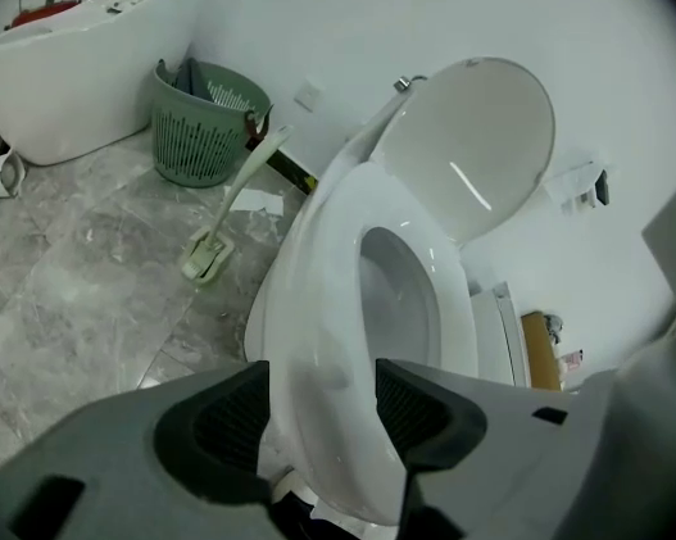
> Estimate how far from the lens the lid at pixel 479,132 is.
0.301 m
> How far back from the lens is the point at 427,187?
0.382 m
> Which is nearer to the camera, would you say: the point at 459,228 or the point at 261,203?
the point at 459,228
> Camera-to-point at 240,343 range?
0.464 m
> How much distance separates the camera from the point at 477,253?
0.880 m
